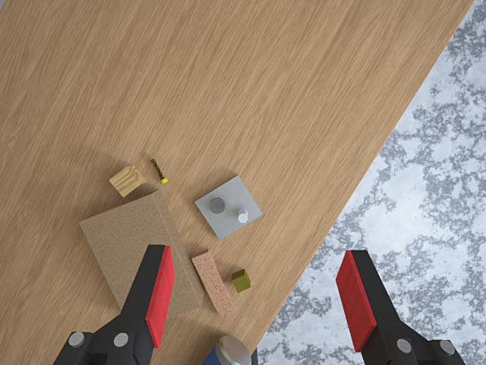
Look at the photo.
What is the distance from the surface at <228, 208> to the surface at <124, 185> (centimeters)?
16.6cm
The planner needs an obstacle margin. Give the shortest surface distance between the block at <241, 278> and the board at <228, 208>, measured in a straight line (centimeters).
6.7cm
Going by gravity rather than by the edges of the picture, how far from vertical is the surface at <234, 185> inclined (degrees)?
90°
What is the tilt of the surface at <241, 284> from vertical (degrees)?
90°
